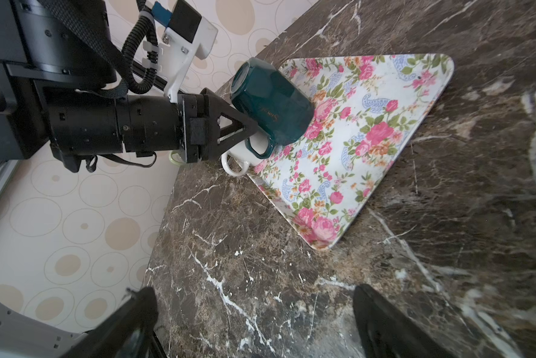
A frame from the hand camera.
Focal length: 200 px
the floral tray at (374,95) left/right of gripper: Right.
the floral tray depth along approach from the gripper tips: 7.6 inches.
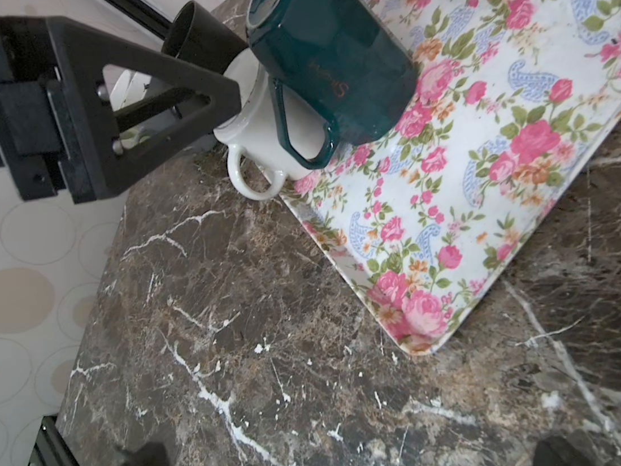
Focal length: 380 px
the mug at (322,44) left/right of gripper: Left.
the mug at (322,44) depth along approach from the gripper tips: 8.2 inches.
